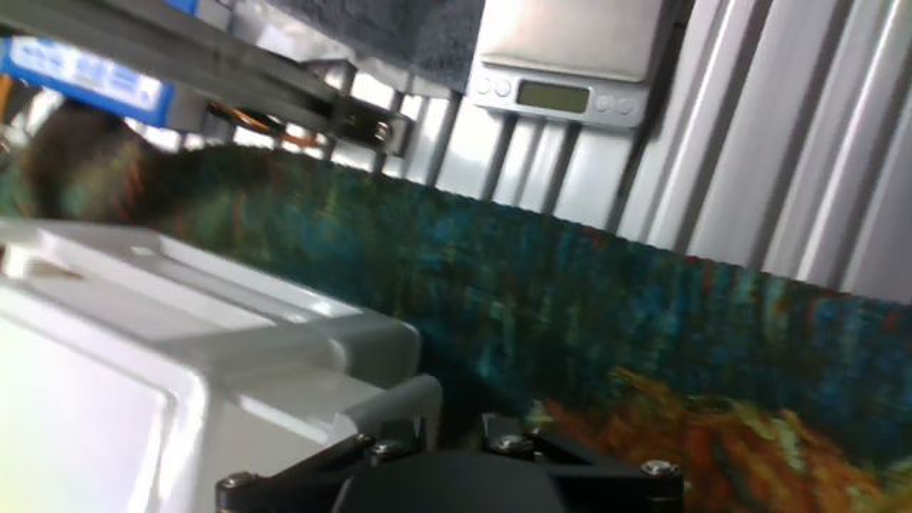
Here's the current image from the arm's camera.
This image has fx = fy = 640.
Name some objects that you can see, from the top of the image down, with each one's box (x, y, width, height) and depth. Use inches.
silver digital scale: [467, 0, 213, 128], 14.5 in
blue box: [0, 0, 231, 130], 17.4 in
colorful patterned cloth: [63, 144, 849, 368], 13.7 in
white plastic container: [0, 219, 442, 294], 9.4 in

